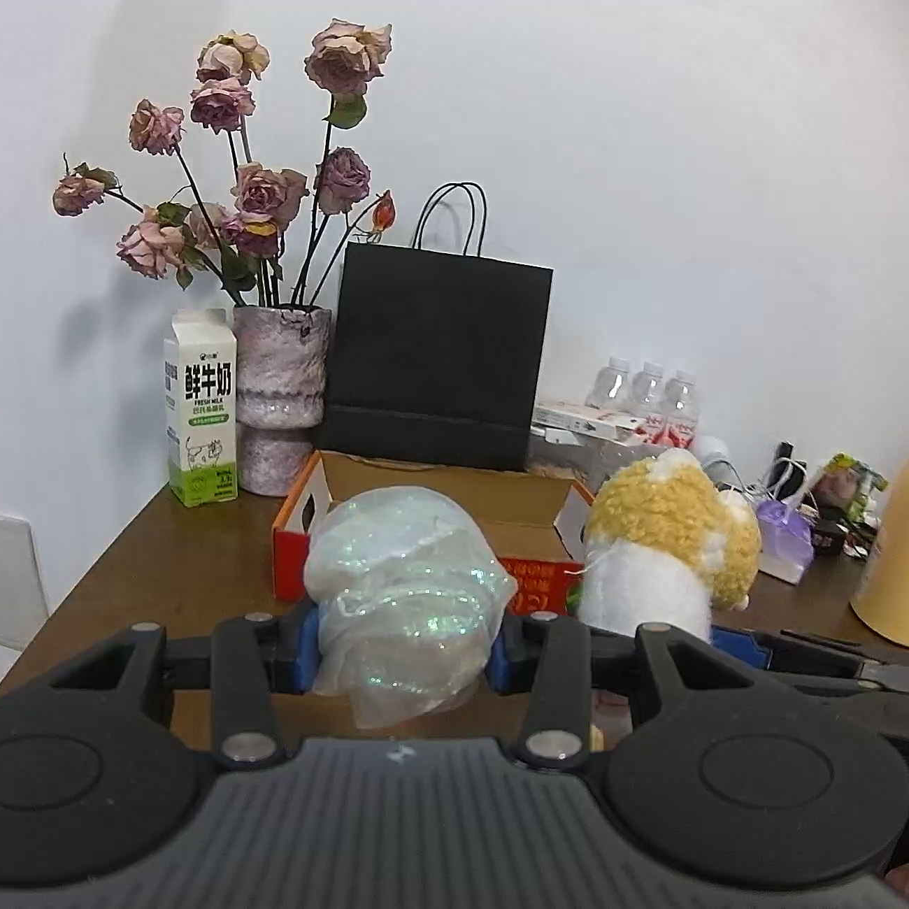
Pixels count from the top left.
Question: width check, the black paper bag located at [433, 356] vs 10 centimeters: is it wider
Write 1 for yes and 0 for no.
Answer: 1

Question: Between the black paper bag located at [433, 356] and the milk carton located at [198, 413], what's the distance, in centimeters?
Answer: 28.7 centimeters

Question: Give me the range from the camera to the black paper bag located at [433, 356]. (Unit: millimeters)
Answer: 618 millimeters

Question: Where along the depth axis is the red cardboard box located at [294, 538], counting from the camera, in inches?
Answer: 16.5 inches

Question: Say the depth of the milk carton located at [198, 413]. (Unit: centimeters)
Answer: 57.4 centimeters

